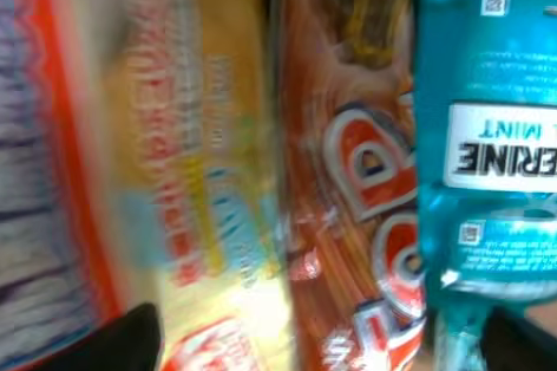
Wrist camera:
1. How far back from the lens is the white label at x=525, y=147?
(a) 11 centimeters
(b) 18 centimeters
(c) 6 centimeters
(d) 4 centimeters
a
2. Compute the x-y correction (end-effector frame, no approach) needed to point the gripper at the teal bottle at x=518, y=249.
(a) right by 6 centimeters / up by 1 centimeter
(b) left by 6 centimeters / up by 1 centimeter
a
3. Measure how far the white label at x=525, y=147 sits above or below the gripper's centerline in the wrist view.
(a) down by 4 centimeters
(b) up by 4 centimeters
b
4. How far to go forward till I'm level with the teal bottle at x=518, y=249?
(a) 2 centimeters
(b) 1 centimeter
a
5. how much left or right till im lined up with the white label at x=525, y=147
(a) right by 6 centimeters
(b) left by 6 centimeters
a
